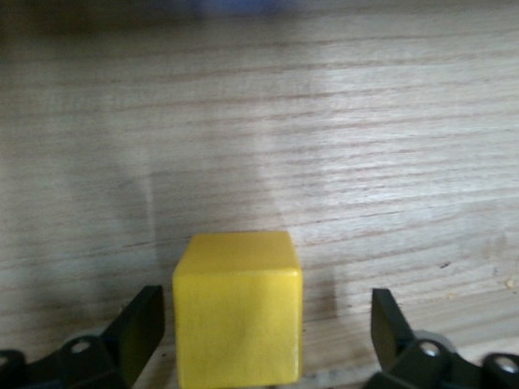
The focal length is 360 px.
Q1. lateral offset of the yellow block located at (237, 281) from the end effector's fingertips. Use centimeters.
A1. 1.0 cm left

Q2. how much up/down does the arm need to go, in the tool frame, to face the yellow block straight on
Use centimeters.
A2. 2.2 cm up

